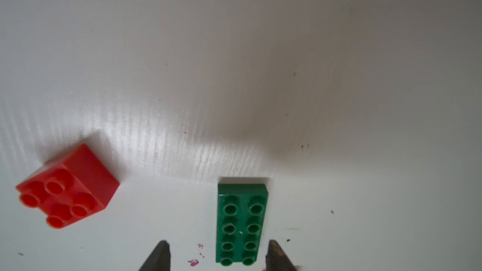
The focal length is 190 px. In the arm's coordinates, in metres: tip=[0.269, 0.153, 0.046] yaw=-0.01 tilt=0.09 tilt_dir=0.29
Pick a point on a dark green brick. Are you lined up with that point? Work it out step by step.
Dark green brick: at (241, 223)
Spot straight below the gripper: (212, 195)
Error right in the image ≈ 0.019 m
Error up in the image ≈ -0.013 m
Image right, in the arm's axes = (cos(yaw), sin(yaw)) = (cos(-0.01), sin(-0.01)) = (1.000, -0.010)
Image up, in the arm's axes = (-sin(yaw), cos(yaw)) = (0.010, 1.000)
Move = error right * image right + error up * image up = 0.019 * (1.000, -0.010) + (-0.013) * (0.010, 1.000) = (0.019, -0.013) m
New position = tip + move = (0.269, 0.153) + (0.019, -0.013) = (0.288, 0.140) m
Length of the move = sqrt(0.019^2 + (-0.013)^2) = 0.023 m
Lined up (within 0.02 m)? 0.023 >= 0.02, so no
